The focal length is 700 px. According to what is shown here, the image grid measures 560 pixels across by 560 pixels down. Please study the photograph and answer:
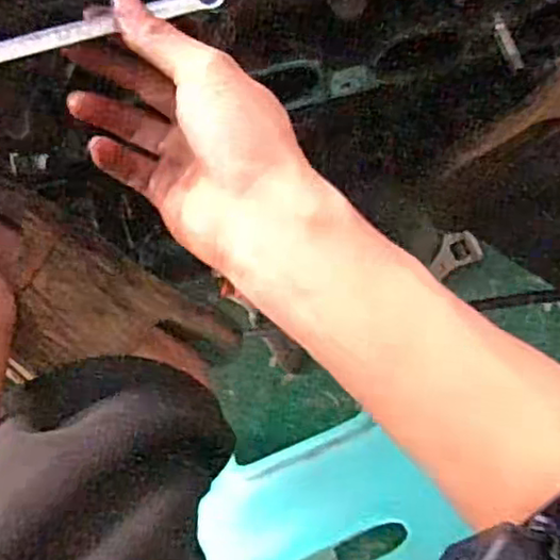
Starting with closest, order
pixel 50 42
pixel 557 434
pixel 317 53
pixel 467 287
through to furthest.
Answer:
1. pixel 557 434
2. pixel 50 42
3. pixel 317 53
4. pixel 467 287

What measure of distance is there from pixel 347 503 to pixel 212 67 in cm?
51.0

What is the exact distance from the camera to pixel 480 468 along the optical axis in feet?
0.852

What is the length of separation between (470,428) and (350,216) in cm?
9.1

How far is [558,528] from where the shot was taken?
0.247 metres

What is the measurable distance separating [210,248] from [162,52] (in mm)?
90

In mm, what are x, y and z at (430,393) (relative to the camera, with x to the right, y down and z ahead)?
(56, 42, 264)

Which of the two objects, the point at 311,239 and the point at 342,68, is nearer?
the point at 311,239

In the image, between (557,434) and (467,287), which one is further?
(467,287)

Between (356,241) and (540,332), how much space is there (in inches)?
13.02

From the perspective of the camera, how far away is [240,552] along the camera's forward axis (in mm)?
662

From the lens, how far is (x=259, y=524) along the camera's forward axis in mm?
704

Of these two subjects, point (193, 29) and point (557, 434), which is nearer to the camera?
point (557, 434)

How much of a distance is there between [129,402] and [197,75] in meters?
0.170

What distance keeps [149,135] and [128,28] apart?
60 millimetres

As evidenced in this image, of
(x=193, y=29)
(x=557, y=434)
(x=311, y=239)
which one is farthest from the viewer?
(x=193, y=29)

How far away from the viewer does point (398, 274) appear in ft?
0.888

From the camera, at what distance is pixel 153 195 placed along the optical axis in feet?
1.120

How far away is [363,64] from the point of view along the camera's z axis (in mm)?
406

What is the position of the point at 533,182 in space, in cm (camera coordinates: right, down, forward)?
(19.8, -7.6, 54.3)

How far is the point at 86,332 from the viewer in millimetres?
397

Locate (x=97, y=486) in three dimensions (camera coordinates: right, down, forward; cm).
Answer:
(-7.6, 8.5, 29.5)

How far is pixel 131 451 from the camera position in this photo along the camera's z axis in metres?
0.326
